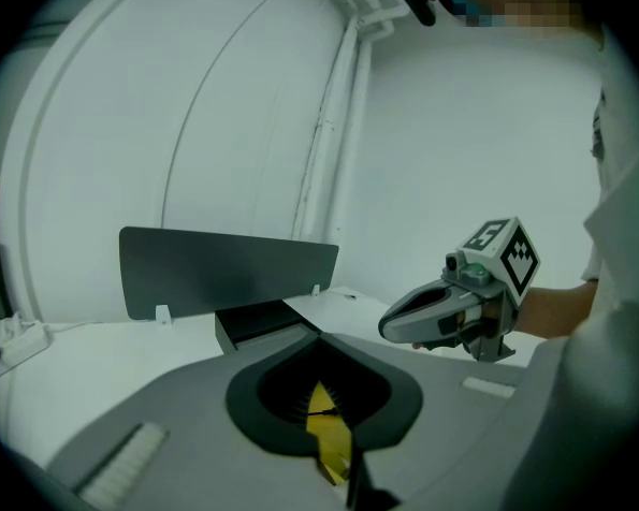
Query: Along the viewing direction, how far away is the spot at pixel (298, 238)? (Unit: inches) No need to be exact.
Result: 28 in
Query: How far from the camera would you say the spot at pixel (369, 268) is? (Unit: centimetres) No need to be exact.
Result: 93 cm
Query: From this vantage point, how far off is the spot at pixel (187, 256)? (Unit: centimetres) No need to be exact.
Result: 34 cm
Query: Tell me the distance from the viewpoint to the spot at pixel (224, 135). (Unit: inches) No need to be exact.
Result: 16 in
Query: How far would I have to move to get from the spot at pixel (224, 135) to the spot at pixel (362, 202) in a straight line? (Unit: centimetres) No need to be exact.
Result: 79 cm
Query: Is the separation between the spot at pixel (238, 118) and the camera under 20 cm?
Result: no
